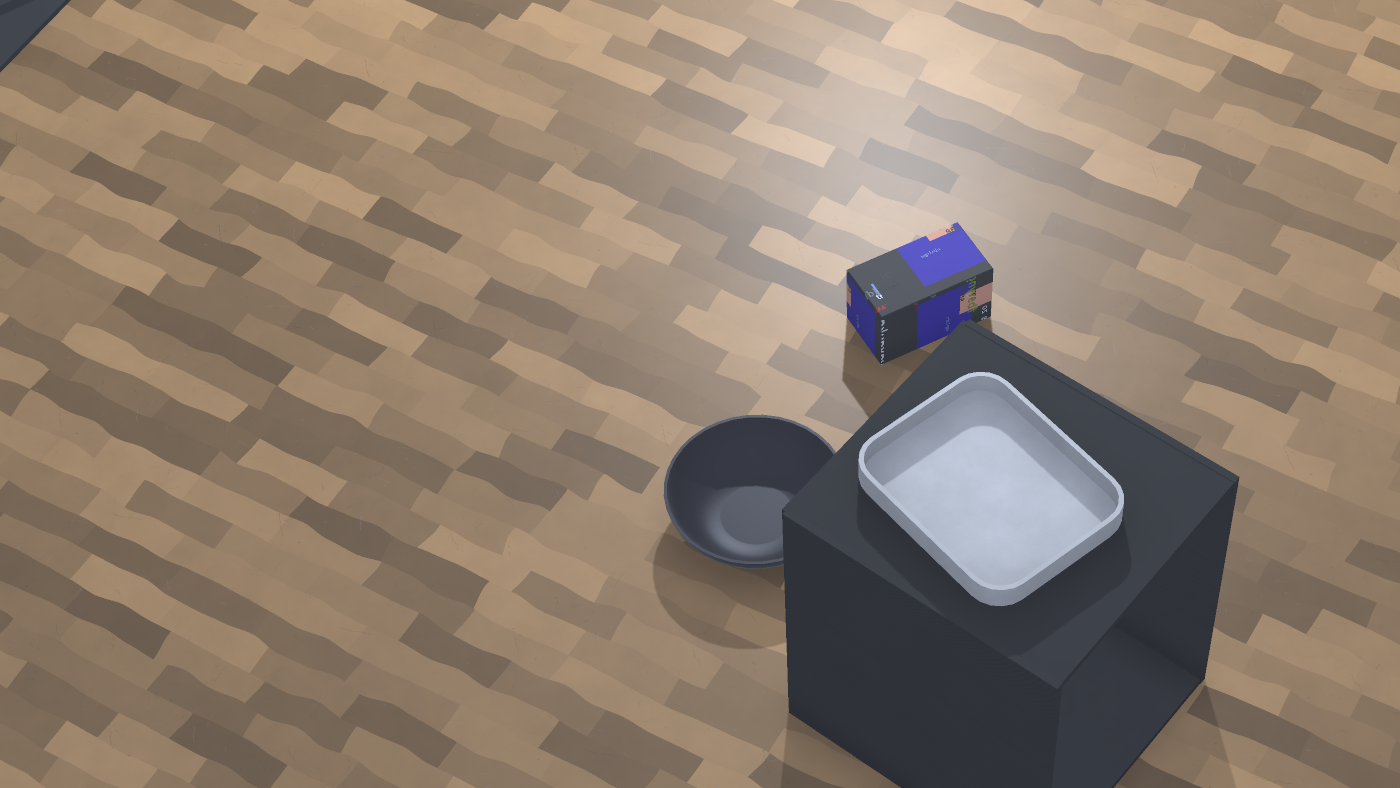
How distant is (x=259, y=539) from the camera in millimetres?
2825

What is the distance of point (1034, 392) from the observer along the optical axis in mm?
2507

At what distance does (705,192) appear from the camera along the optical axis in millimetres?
3064

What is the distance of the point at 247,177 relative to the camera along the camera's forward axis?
3102 millimetres

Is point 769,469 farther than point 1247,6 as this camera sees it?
No

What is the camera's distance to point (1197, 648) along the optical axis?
265.0 cm

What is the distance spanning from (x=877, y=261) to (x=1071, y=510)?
53.8cm

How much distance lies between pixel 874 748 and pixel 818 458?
322mm

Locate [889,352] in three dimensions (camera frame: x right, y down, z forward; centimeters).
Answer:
(18.3, -4.0, 291.0)

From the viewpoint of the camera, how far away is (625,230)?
303.7 centimetres

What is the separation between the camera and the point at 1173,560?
8.469 feet

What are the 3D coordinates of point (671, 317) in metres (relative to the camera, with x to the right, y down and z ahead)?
(-0.028, -0.075, 2.966)

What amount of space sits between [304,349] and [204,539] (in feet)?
0.777

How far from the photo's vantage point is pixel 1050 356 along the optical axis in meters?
2.918

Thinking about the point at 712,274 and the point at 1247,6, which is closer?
the point at 712,274

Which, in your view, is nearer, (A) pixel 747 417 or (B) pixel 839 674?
(B) pixel 839 674

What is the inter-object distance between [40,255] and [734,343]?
713 mm

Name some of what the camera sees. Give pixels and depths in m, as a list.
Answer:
- bowl (741,486): 2.834 m
- box (919,292): 2.877 m
